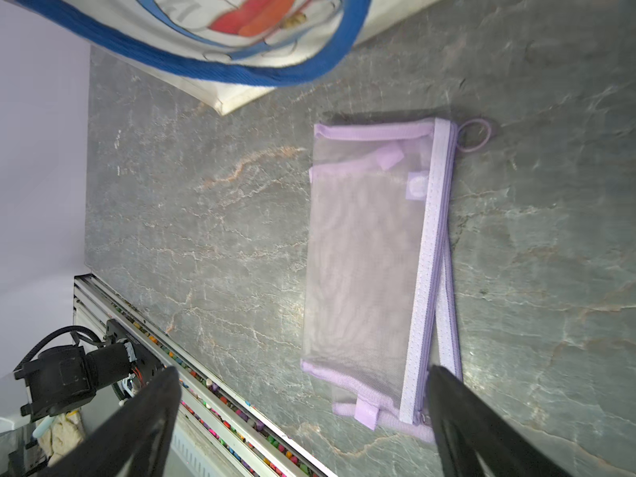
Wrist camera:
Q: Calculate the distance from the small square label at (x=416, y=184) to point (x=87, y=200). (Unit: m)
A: About 0.697 meters.
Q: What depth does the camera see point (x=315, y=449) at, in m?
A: About 0.290 meters.
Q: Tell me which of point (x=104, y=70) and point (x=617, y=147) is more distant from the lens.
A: Point (x=104, y=70).
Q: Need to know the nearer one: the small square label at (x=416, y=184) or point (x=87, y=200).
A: The small square label at (x=416, y=184).
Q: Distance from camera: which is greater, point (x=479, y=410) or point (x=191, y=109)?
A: Point (x=191, y=109).
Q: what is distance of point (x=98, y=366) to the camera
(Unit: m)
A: About 0.429 meters.
